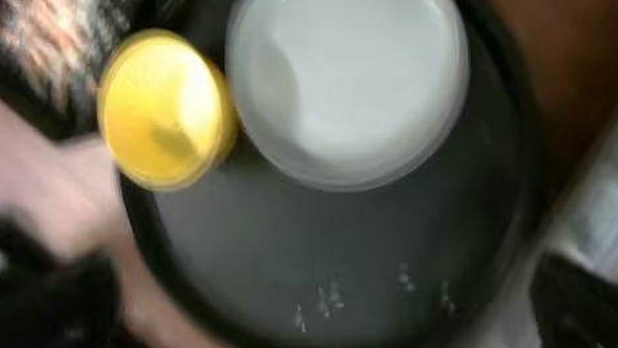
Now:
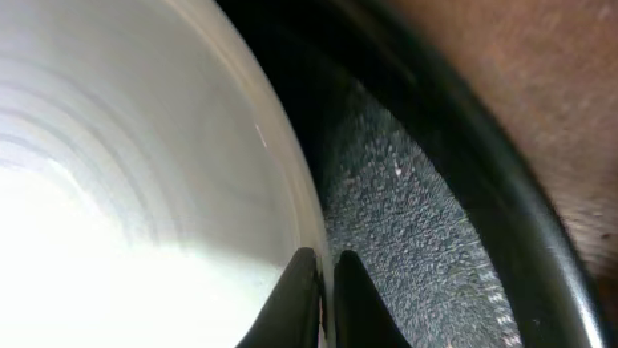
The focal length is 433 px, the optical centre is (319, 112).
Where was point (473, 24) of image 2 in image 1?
[510, 4]
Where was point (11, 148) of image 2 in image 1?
[345, 25]
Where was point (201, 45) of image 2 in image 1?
out of view
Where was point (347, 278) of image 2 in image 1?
on the gripper
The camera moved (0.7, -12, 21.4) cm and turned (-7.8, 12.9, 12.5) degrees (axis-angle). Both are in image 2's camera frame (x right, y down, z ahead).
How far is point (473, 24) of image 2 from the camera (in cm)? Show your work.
Match in image 1: (510, 4)
Lens distortion: small
Corrected for the turn = (510, 4) rotated by (7.8, -12.9, -12.5) degrees = (376, -80)
Disparity in y = -80 − 24 = -104 px
Pixels from centre = -80 − 112 = -192 px
Depth = (focal length × move down − pixels from centre × move ahead) / disparity = (433 × (-12) − (-192) × 21.4) / (-104) = (-5196 − (-4108.8)) / (-104) = -1087.2 / (-104) = 10.5 cm
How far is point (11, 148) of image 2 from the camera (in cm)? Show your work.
Match in image 1: (345, 25)
Lens distortion: small
Corrected for the turn = (345, 25) rotated by (7.8, -12.9, -12.5) degrees = (219, -33)
Disparity in x = 219 − 11 = 208 px
Pixels from centre = 219 − 319 = -100 px
Depth = (focal length × move right − pixels from centre × move ahead) / disparity = (433 × 0.7 − (-100) × 21.4) / 208 = (303.1 − (-2140)) / 208 = 2443.1 / 208 = 11.7 cm
